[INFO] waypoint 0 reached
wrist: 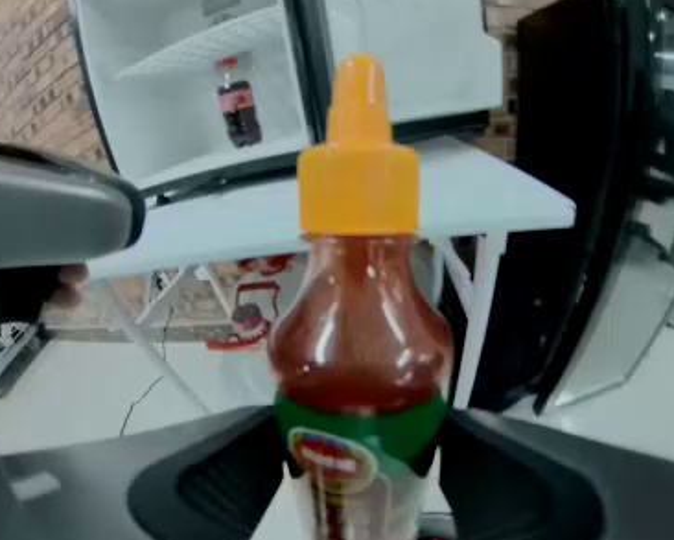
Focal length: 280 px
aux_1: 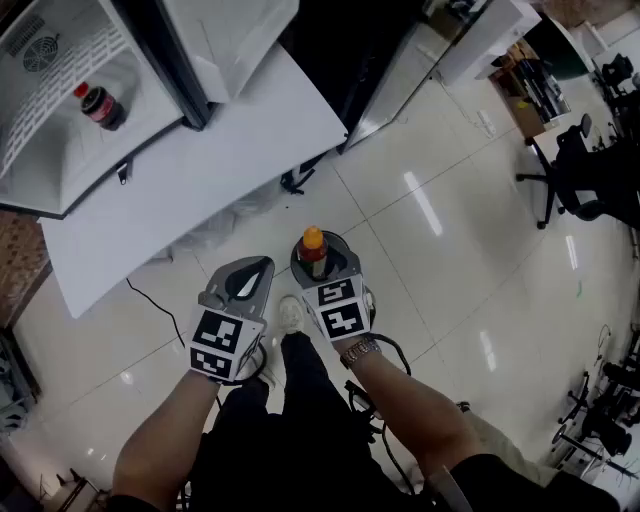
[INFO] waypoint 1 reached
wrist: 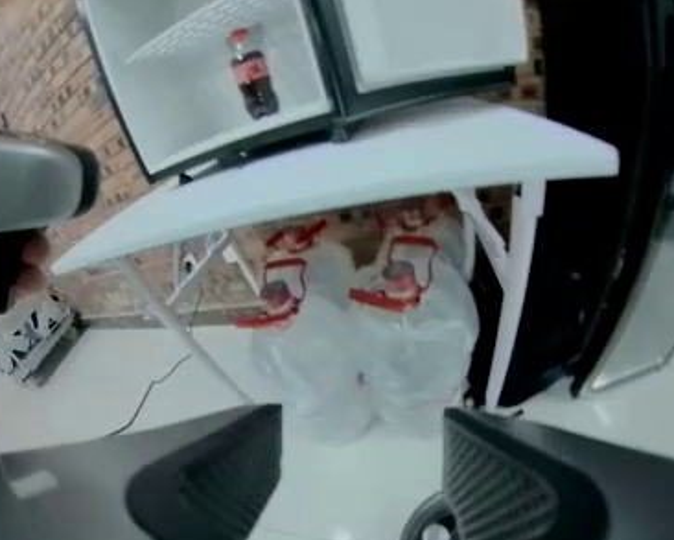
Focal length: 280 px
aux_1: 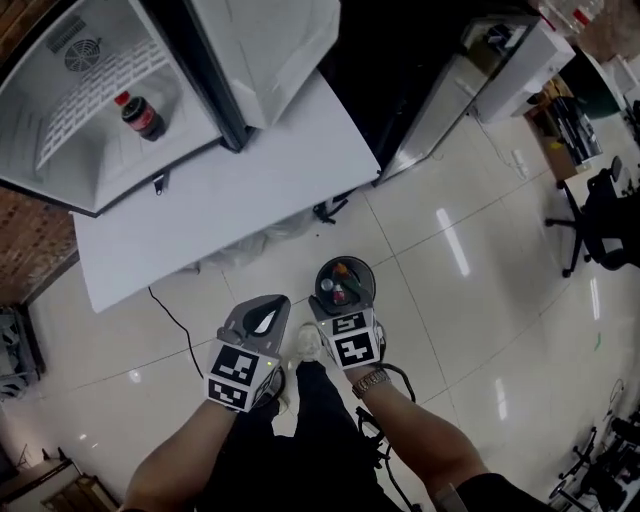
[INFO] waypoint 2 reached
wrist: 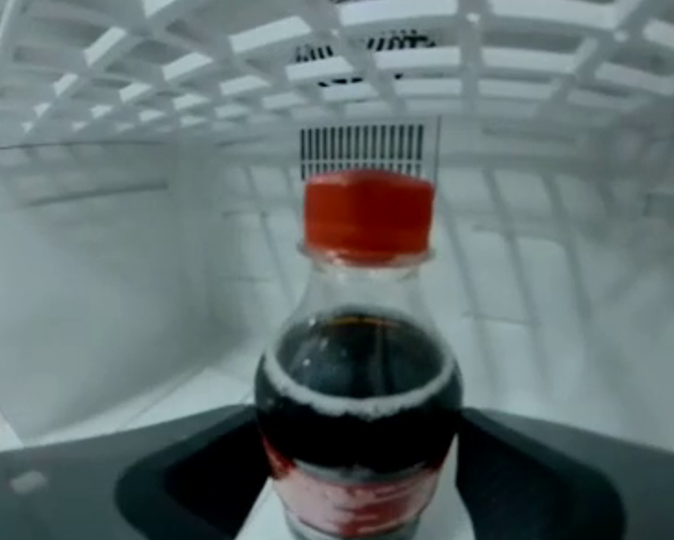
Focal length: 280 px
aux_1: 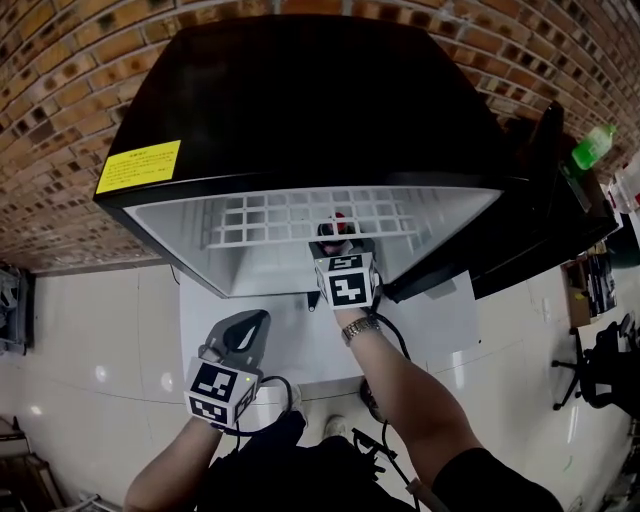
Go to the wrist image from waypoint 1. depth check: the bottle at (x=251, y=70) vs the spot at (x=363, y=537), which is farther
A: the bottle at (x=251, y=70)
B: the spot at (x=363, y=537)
B: the spot at (x=363, y=537)
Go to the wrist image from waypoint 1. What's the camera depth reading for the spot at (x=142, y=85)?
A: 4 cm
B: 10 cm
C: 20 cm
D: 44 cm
D: 44 cm
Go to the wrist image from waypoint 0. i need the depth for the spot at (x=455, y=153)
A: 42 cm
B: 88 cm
A: 42 cm
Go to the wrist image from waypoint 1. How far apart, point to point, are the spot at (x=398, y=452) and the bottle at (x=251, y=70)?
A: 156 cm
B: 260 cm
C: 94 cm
C: 94 cm
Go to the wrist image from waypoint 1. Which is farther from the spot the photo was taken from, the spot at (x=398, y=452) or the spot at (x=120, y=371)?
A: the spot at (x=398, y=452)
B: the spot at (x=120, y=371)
B: the spot at (x=120, y=371)
